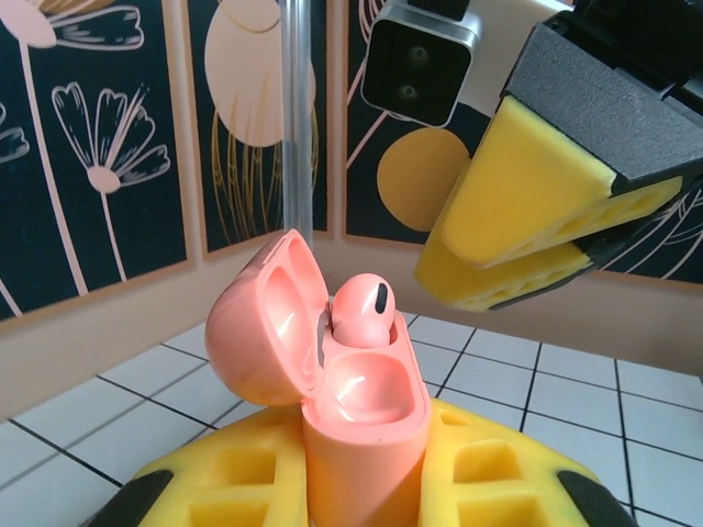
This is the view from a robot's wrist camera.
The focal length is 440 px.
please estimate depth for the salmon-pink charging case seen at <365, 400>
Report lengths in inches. It's 3.0in away.
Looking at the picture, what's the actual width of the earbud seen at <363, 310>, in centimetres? About 1.5cm across.
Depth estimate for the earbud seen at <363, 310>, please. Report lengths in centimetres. The camera is 9.4cm from the earbud seen at <363, 310>.
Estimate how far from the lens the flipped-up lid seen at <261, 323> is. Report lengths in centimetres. It's roughly 6.3cm from the lens.
